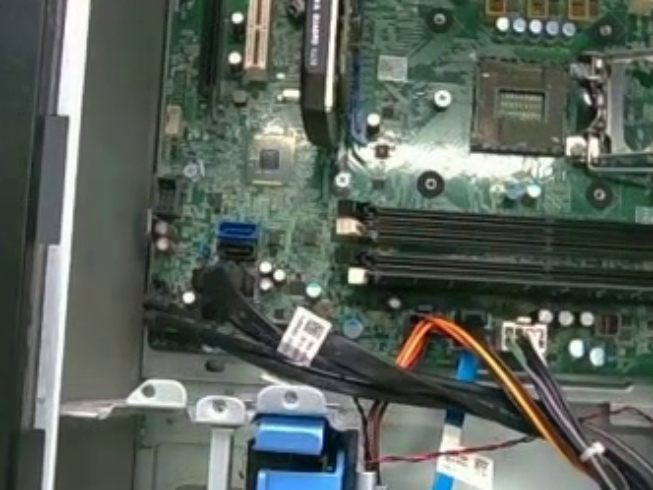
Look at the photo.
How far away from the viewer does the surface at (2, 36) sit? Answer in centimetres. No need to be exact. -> 20 centimetres.
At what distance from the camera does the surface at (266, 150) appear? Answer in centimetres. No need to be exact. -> 35 centimetres.
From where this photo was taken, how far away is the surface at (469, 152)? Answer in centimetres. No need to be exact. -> 35 centimetres.
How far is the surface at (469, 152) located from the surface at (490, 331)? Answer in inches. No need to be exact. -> 3 inches.
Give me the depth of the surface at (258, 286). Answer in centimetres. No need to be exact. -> 34 centimetres.
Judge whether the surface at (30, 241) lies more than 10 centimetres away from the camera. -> Yes.
